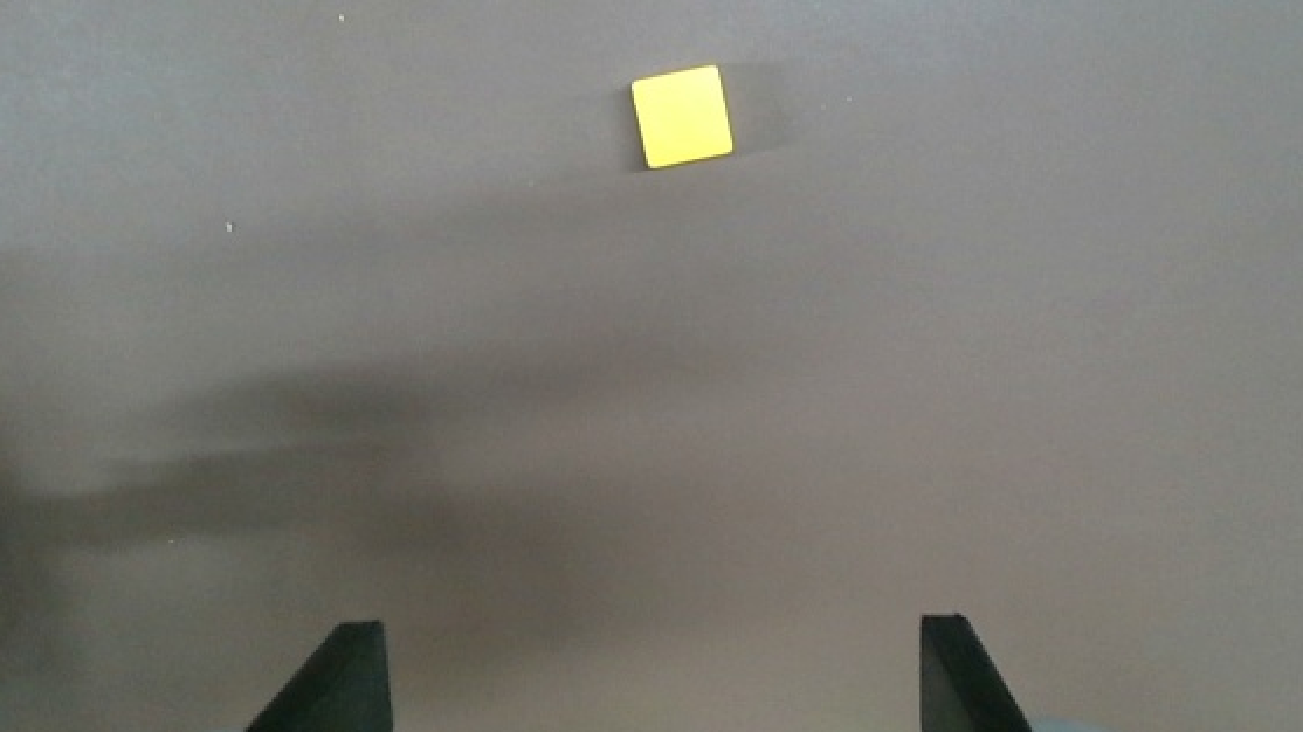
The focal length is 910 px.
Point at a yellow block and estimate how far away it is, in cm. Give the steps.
Pixel: (679, 106)
Endpoints: (674, 72), (691, 160)
Size in the image = sqrt((691 - 674)^2 + (160 - 72)^2) = 90 px
Real size: about 5.0 cm
Depth = focal length * real size / size in the image = 910 * 5.0 / 90 = 50.6 cm
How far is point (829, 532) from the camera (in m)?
0.631
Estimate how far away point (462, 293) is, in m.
0.591
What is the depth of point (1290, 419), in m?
0.603
